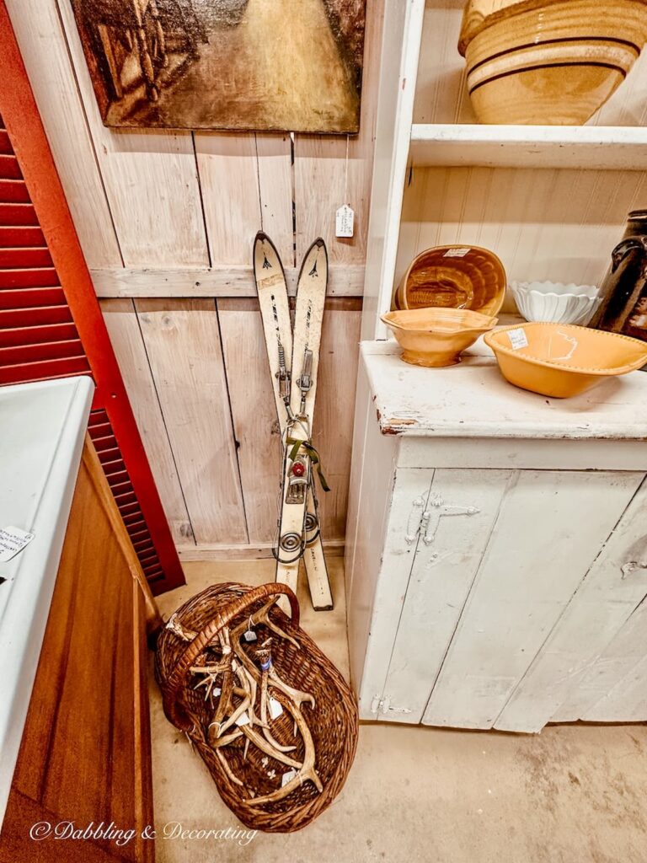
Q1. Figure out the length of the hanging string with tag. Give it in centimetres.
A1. 27

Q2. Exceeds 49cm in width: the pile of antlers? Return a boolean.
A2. false

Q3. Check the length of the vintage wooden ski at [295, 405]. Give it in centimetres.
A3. 110

